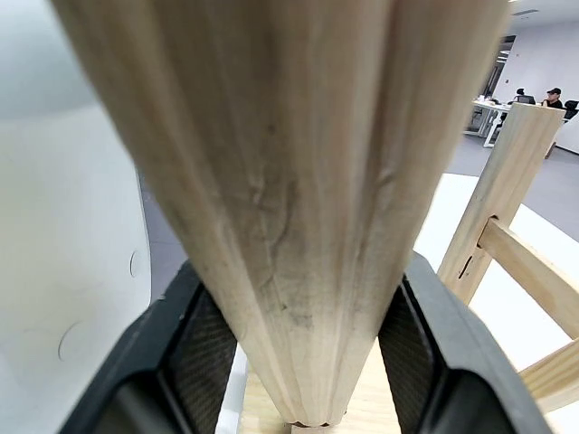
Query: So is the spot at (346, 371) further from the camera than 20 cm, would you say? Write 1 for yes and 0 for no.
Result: 0
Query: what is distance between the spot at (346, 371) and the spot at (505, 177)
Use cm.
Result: 21 cm
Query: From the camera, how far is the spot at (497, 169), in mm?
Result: 211 mm
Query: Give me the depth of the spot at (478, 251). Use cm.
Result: 25 cm
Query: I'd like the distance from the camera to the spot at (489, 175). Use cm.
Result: 22 cm
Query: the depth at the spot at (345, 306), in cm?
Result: 6 cm
